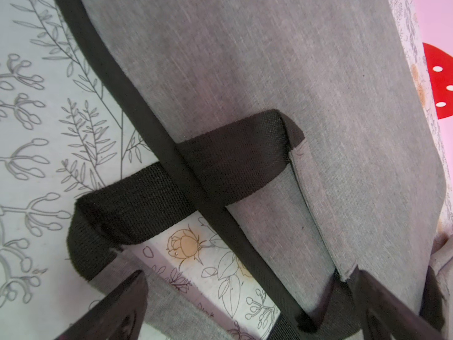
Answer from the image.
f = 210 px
**Question:** How far do the arm's fingertips sit from the grey fabric seen at (173, 315)? Answer in metres. Digits only.
**Answer:** 0.057

